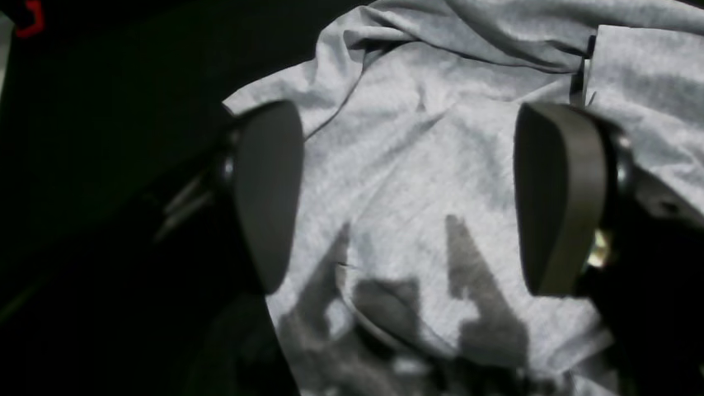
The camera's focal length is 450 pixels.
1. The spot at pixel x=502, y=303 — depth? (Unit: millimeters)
Roughly 254 mm from the viewpoint.
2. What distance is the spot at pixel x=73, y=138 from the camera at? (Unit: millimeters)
Close to 459 mm.
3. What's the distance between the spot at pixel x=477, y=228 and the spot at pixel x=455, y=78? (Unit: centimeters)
Around 13.3 cm.
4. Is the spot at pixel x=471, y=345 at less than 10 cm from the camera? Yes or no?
No
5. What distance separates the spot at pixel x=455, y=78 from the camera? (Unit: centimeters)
It's roughly 34.5 cm from the lens.
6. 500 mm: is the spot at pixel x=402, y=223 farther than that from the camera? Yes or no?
No
